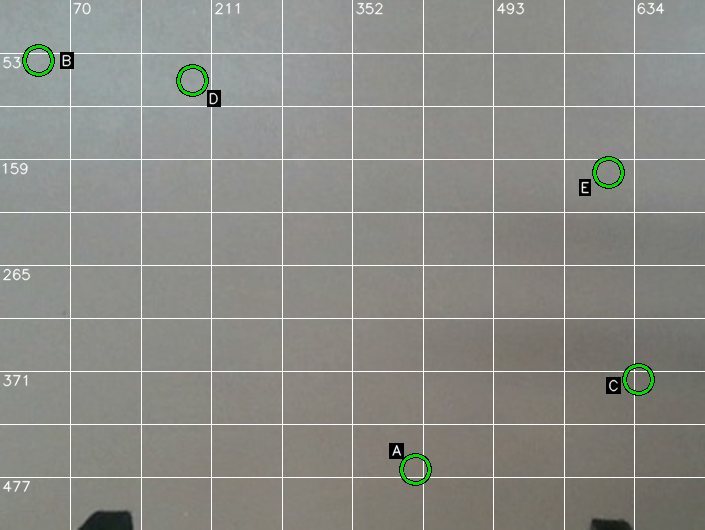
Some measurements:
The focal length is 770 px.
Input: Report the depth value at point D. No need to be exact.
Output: 0.60 meters.
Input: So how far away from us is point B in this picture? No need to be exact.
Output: 0.60 meters.
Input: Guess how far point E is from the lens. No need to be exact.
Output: 0.59 meters.
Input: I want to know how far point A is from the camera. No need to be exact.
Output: 0.64 meters.
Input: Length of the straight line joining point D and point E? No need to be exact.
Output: 0.33 meters.
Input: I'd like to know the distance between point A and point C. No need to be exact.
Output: 0.20 meters.
